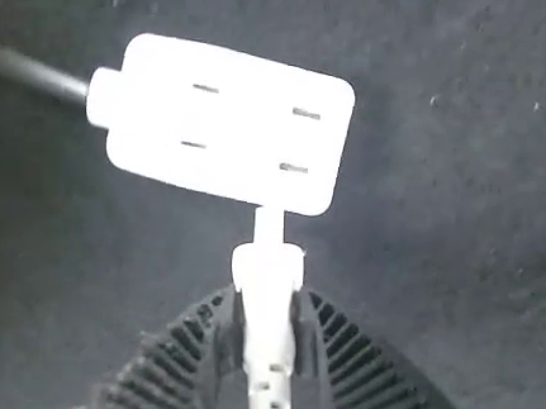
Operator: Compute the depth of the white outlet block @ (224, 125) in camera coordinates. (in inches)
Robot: I'd say 5.0 in.
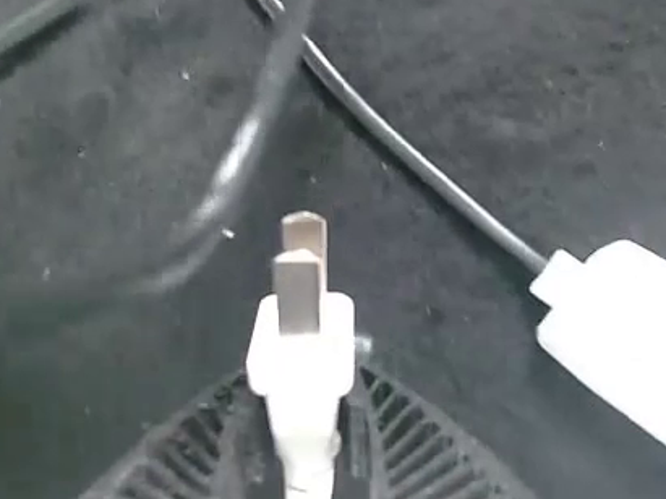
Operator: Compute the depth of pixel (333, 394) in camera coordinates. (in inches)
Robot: I'd say 4.6 in.
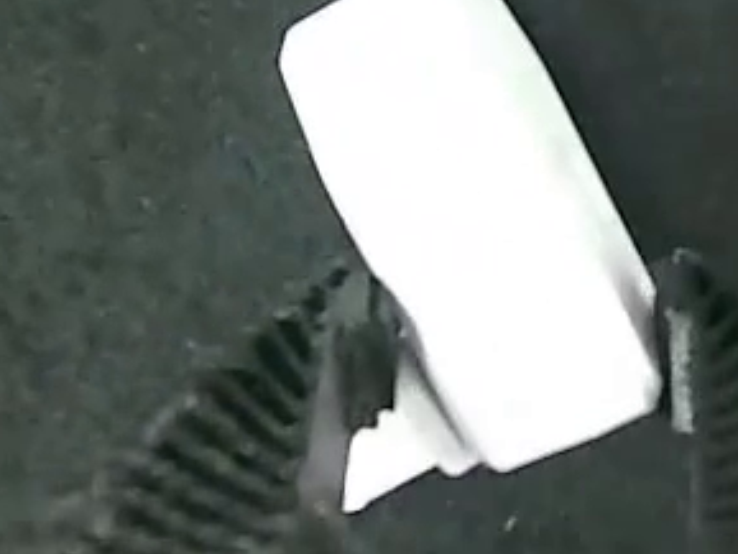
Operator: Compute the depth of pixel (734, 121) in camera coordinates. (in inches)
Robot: I'd say 5.1 in.
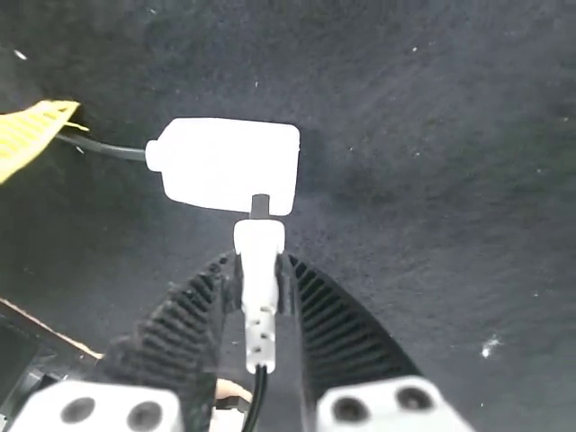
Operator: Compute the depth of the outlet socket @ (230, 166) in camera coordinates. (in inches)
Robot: I'd say 5.3 in.
